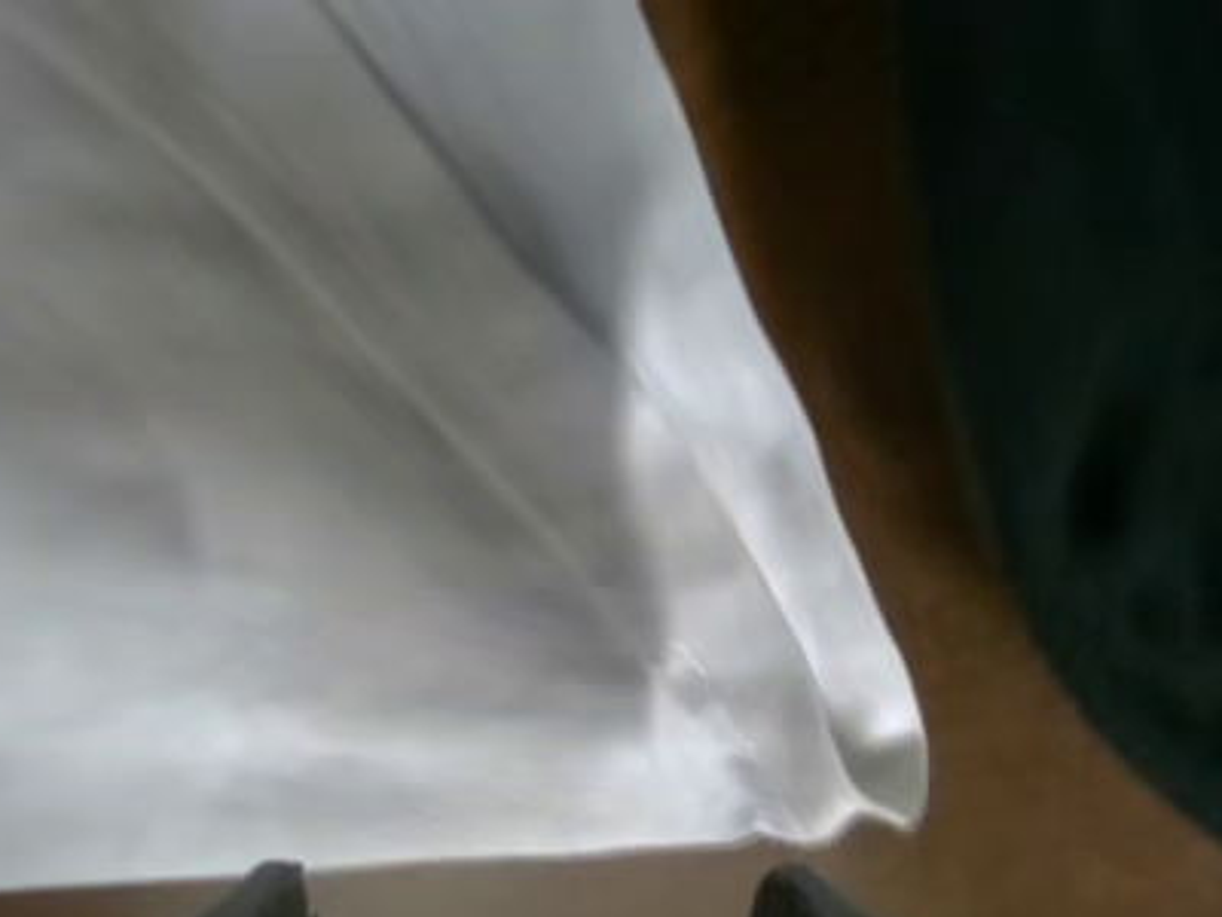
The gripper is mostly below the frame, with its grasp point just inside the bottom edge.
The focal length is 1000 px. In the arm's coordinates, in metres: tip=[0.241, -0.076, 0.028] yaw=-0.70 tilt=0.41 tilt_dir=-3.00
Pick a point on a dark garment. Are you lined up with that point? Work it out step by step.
Dark garment: pixel (1220, 166)
Where the gripper would land: (615, 634)
Gap right in the picture ≈ 0.041 m
Gap up in the picture ≈ 0.063 m
Picture right, in the arm's axes = (cos(yaw), sin(yaw)) = (cos(-0.70), sin(-0.70)) = (0.765, -0.644)
Picture up, in the arm's axes = (-sin(yaw), cos(yaw)) = (0.644, 0.765)
Move = gap right × picture right + gap up × picture up = 0.041 × (0.765, -0.644) + 0.063 × (0.644, 0.765) = (0.072, 0.022) m
Target = tip + move = (0.241, -0.076) + (0.072, 0.022) = (0.313, -0.054) m
Length of the move = √(0.072² + 0.022²) = 0.075 m
Lined up (within 0.02 m)? 0.075 ≥ 0.02, so no
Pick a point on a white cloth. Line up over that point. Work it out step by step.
White cloth: pixel (203, 515)
Where the gripper would land: (615, 634)
Gap right in the picture ≈ -0.055 m
Gap up in the picture ≈ 0.006 m
Picture right, in the arm's axes = (cos(yaw), sin(yaw)) = (cos(-0.70), sin(-0.70)) = (0.765, -0.644)
Picture up, in the arm's axes = (-sin(yaw), cos(yaw)) = (0.644, 0.765)
Move = gap right × picture right + gap up × picture up = -0.055 × (0.765, -0.644) + 0.006 × (0.644, 0.765) = (-0.038, 0.040) m
Target = tip + move = (0.241, -0.076) + (-0.038, 0.040) = (0.203, -0.036) m
Length of the move = √((-0.038)² + 0.040²) = 0.055 m
Lined up to begin with (within 0.02 m)? 0.055 ≥ 0.02, so no
